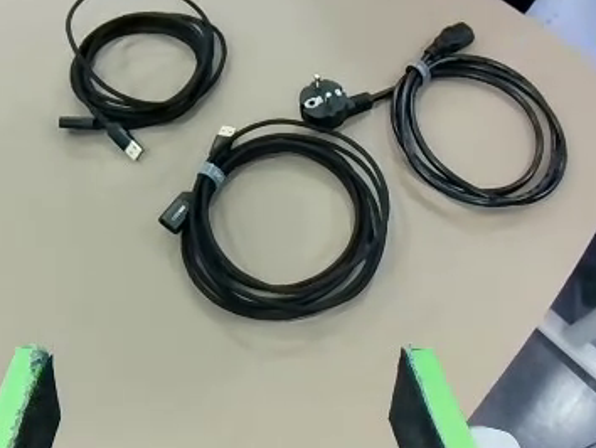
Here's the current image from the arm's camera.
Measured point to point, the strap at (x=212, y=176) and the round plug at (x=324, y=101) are 10.4 cm apart.
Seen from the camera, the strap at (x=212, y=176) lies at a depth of 45.0 cm.
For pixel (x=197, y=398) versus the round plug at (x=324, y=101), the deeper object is the round plug at (x=324, y=101).
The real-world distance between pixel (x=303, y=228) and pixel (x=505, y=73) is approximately 24.1 cm.
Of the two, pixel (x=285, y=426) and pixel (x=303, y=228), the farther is pixel (x=303, y=228).
